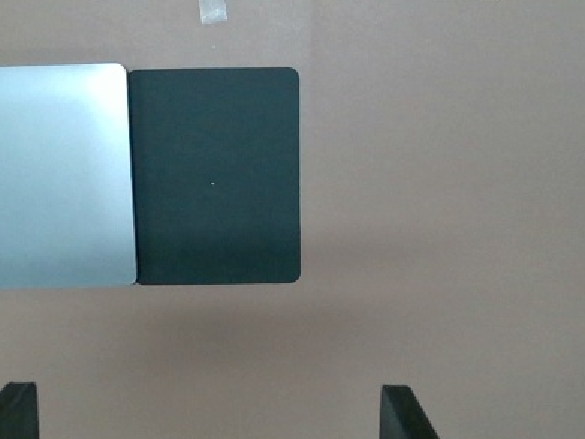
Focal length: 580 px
I'd like to know which is nearer the camera: the surface at (x=208, y=421) or the surface at (x=68, y=176).
surface at (x=68, y=176)
Can you tell how far the surface at (x=335, y=149) is from the camera? [metres]
0.546
How far does the camera sit from the surface at (x=332, y=223)? [metres]
0.561
Calculate the distance from the surface at (x=208, y=421) to the surface at (x=335, y=149). [metres]
0.300
